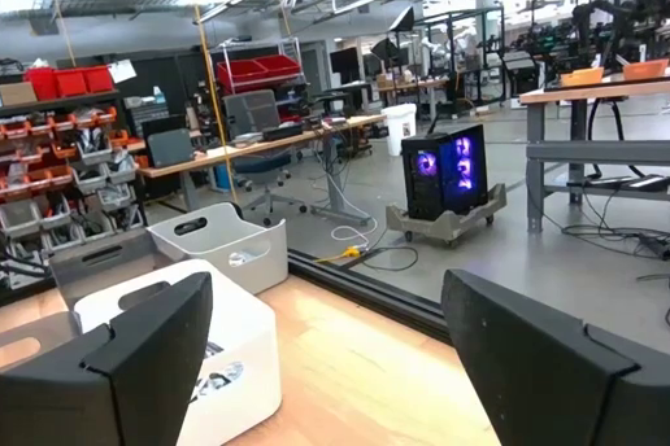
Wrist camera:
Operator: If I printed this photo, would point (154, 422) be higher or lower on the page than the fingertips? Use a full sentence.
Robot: In the photo, point (154, 422) appears lower than the fingertips.
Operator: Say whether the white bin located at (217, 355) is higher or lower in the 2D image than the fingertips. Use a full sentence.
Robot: The white bin located at (217, 355) is lower in the 2D image.
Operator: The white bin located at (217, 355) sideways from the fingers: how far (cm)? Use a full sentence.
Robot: The left/right displacement of the white bin located at (217, 355) relative to the tool tip is 6.0 cm left.
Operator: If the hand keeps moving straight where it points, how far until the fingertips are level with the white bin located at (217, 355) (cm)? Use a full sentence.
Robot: The fingertips would draw even with the white bin located at (217, 355) after a forward move of 15.1 cm.
